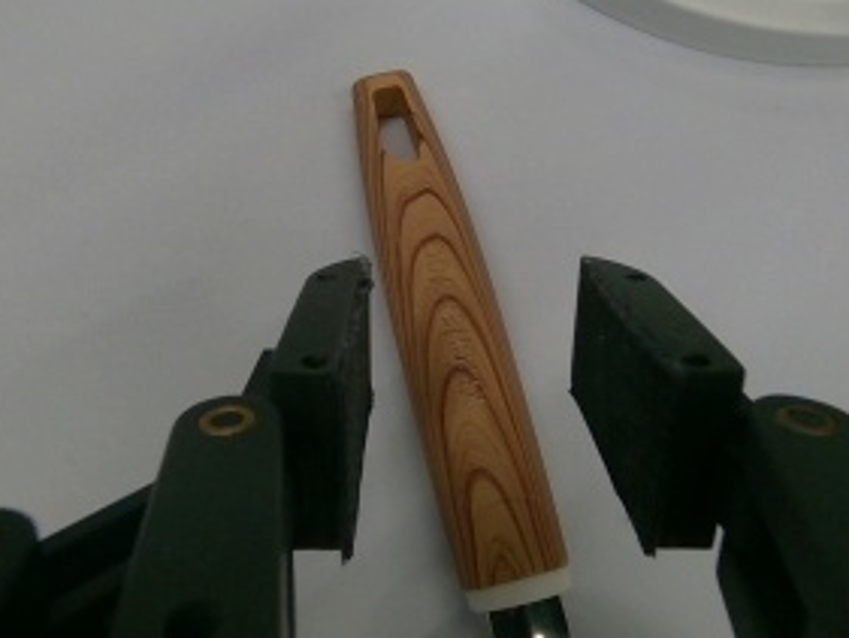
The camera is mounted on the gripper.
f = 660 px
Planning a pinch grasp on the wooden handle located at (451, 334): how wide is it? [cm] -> 2.2 cm
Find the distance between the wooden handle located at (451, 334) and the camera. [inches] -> 5.2 in
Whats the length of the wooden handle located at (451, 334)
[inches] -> 4.6 in
